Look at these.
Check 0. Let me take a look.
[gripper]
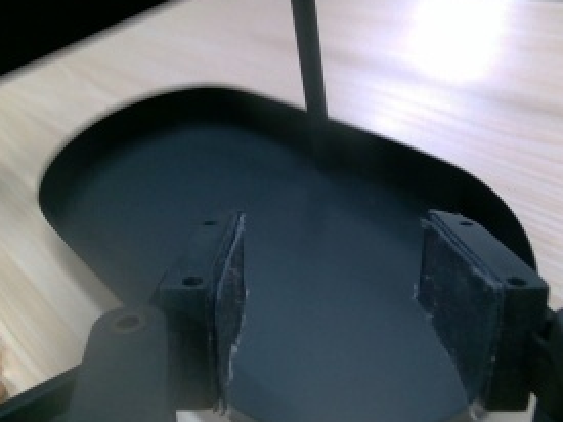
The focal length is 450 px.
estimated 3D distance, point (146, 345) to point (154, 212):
22 centimeters
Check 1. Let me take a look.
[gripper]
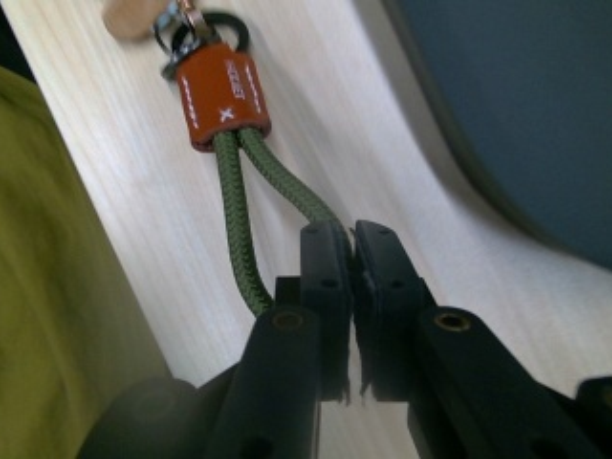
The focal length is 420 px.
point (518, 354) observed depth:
14 centimeters
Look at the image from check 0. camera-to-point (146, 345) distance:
6 centimeters
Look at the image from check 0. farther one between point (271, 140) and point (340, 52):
point (340, 52)
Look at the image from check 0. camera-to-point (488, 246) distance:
8 centimeters
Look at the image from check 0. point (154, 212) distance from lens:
28 centimeters
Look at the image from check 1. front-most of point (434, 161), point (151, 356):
point (434, 161)
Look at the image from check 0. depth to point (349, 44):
42 centimeters
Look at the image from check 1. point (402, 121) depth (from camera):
14 centimeters
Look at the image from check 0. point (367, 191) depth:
26 centimeters
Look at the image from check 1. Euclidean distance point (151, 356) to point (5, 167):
12 centimeters
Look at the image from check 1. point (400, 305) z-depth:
8 centimeters
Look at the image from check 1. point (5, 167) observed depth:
21 centimeters
